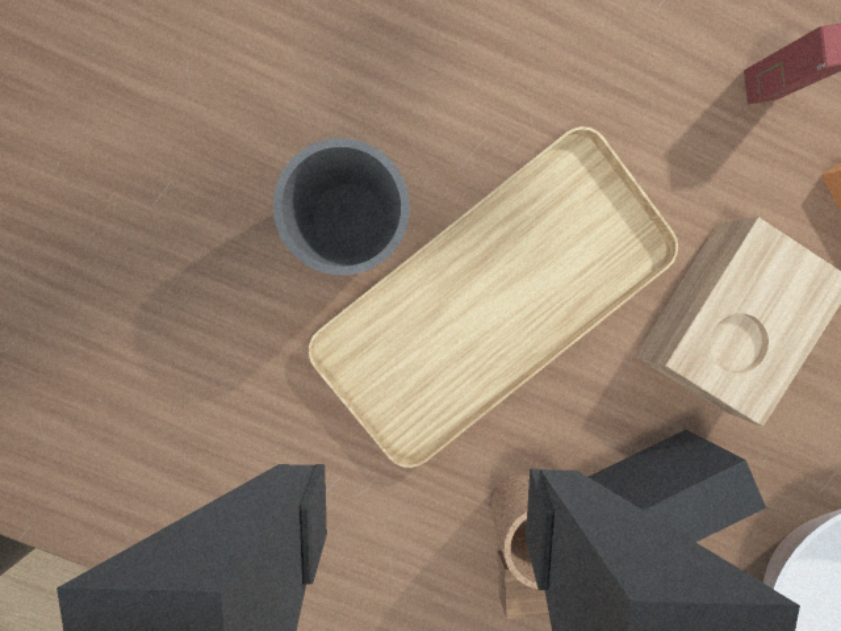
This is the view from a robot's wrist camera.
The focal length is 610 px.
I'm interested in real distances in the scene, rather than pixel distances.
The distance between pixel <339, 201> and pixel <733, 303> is 24cm.
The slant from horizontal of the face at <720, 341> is 0°.
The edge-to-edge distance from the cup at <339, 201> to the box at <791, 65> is 23cm.
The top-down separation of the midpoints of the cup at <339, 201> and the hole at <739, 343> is 24cm.
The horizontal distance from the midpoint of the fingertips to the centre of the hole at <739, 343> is 19cm.
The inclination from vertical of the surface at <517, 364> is 90°.
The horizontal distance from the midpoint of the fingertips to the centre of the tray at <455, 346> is 7cm.
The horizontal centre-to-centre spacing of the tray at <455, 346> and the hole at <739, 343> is 14cm.
